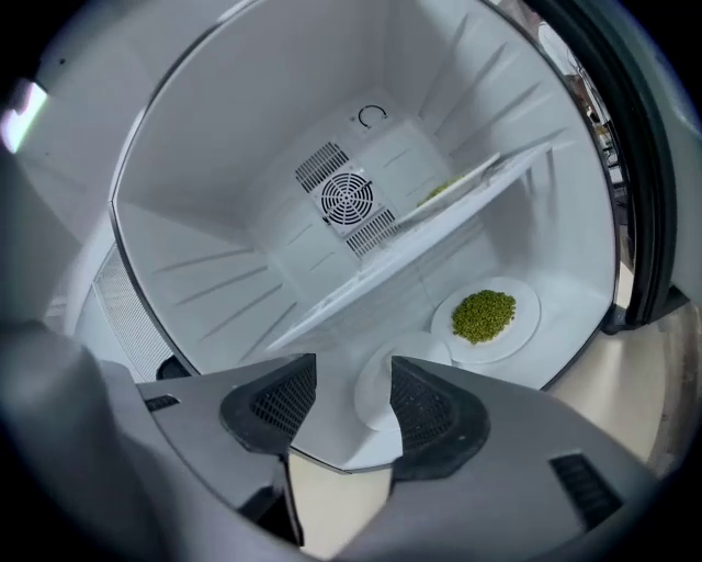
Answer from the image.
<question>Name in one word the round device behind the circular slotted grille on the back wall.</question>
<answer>Fan</answer>
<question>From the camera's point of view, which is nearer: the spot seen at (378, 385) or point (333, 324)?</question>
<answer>The spot seen at (378, 385).</answer>
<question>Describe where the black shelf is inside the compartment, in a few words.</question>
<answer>The shelf is white, not black.</answer>
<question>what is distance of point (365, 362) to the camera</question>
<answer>Approximately 28.5cm.</answer>
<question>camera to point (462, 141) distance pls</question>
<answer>Approximately 15.6cm.</answer>
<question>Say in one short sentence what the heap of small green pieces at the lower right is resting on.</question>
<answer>The heap of small green pieces is on a round white plate.</answer>
